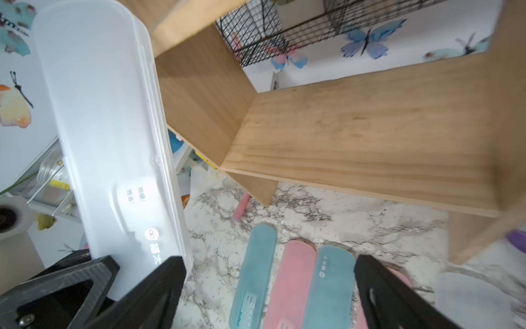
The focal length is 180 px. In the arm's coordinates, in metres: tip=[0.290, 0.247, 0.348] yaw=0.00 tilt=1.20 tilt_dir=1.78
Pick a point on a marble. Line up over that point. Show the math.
Marble: at (399, 232)
Where the gripper would land: (358, 311)
Error right in the picture ≈ 0.107 m
Error up in the picture ≈ 0.113 m
Picture right, in the arm's axes = (cos(yaw), sin(yaw)) = (cos(0.00), sin(0.00)) = (1.000, 0.000)
Picture up, in the arm's axes = (-sin(yaw), cos(yaw)) = (0.000, 1.000)
Move = error right * picture right + error up * picture up = 0.107 * (1.000, 0.000) + 0.113 * (0.000, 1.000) = (0.107, 0.113) m
New position = tip + move = (0.290, 0.247) + (0.107, 0.113) = (0.397, 0.360) m
Length of the move = sqrt(0.107^2 + 0.113^2) = 0.156 m
Lined up before moving (within 0.02 m)? 0.156 >= 0.02, so no
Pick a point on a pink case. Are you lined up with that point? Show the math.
Pink case: at (289, 294)
Where the gripper would land: (358, 311)
Error right in the picture ≈ -0.130 m
Error up in the picture ≈ 0.029 m
Picture right, in the arm's axes = (cos(yaw), sin(yaw)) = (cos(0.00), sin(0.00)) = (1.000, 0.000)
Picture up, in the arm's axes = (-sin(yaw), cos(yaw)) = (0.000, 1.000)
Move = error right * picture right + error up * picture up = -0.130 * (1.000, 0.000) + 0.029 * (0.000, 1.000) = (-0.130, 0.029) m
New position = tip + move = (0.290, 0.247) + (-0.130, 0.029) = (0.160, 0.276) m
Length of the move = sqrt((-0.130)^2 + 0.029^2) = 0.133 m
Lined up (within 0.02 m)? 0.133 >= 0.02, so no
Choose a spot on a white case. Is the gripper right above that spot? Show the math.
White case: at (92, 40)
Where the gripper would land: (358, 311)
Error right in the picture ≈ -0.088 m
Error up in the picture ≈ 0.124 m
Picture right, in the arm's axes = (cos(yaw), sin(yaw)) = (cos(0.00), sin(0.00)) = (1.000, 0.000)
Picture up, in the arm's axes = (-sin(yaw), cos(yaw)) = (0.000, 1.000)
Move = error right * picture right + error up * picture up = -0.088 * (1.000, 0.000) + 0.124 * (0.000, 1.000) = (-0.088, 0.124) m
New position = tip + move = (0.290, 0.247) + (-0.088, 0.124) = (0.202, 0.371) m
Length of the move = sqrt((-0.088)^2 + 0.124^2) = 0.152 m
Lined up (within 0.02 m)? 0.152 >= 0.02, so no
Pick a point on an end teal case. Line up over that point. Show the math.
End teal case: at (254, 273)
Where the gripper would land: (358, 311)
Error right in the picture ≈ -0.216 m
Error up in the picture ≈ 0.071 m
Picture right, in the arm's axes = (cos(yaw), sin(yaw)) = (cos(0.00), sin(0.00)) = (1.000, 0.000)
Picture up, in the arm's axes = (-sin(yaw), cos(yaw)) = (0.000, 1.000)
Move = error right * picture right + error up * picture up = -0.216 * (1.000, 0.000) + 0.071 * (0.000, 1.000) = (-0.216, 0.071) m
New position = tip + move = (0.290, 0.247) + (-0.216, 0.071) = (0.074, 0.318) m
Length of the move = sqrt((-0.216)^2 + 0.071^2) = 0.227 m
Lined up before moving (within 0.02 m)? 0.227 >= 0.02, so no
